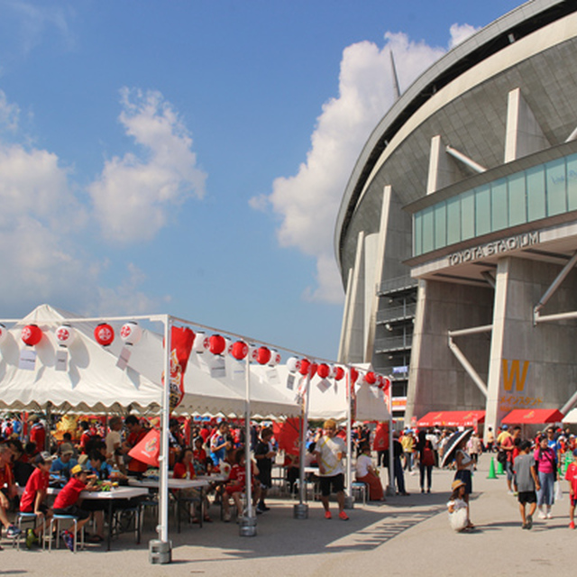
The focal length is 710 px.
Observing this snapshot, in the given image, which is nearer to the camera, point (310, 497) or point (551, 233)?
point (310, 497)

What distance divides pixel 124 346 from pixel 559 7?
38.4 meters

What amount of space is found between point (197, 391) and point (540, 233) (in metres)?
29.2

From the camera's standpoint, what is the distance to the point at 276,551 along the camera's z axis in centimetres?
1020

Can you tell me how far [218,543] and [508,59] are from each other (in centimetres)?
3664

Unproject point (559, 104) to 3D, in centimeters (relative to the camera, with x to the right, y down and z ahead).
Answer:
(1538, -1046, 4012)

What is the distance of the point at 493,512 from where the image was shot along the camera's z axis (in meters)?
14.9

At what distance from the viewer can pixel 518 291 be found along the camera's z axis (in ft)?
129

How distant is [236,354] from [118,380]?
2483 mm

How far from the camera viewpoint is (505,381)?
3834cm

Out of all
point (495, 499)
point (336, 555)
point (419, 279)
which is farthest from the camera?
point (419, 279)

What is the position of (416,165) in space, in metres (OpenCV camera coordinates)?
(9.25, -8.93, 51.28)

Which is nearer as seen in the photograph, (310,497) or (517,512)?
(517,512)

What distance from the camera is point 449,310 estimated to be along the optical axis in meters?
46.9

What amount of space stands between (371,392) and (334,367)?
7.84 feet

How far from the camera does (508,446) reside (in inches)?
782

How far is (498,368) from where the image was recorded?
3825 centimetres

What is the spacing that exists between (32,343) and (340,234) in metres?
61.0

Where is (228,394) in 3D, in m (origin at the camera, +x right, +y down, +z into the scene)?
(-1.06, 1.87, 12.49)

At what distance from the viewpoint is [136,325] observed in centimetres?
1026

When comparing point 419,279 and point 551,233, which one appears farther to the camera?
point 419,279

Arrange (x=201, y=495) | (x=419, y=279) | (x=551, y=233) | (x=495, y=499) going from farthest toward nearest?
(x=419, y=279) → (x=551, y=233) → (x=495, y=499) → (x=201, y=495)

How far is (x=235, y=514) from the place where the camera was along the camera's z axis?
14.5 metres
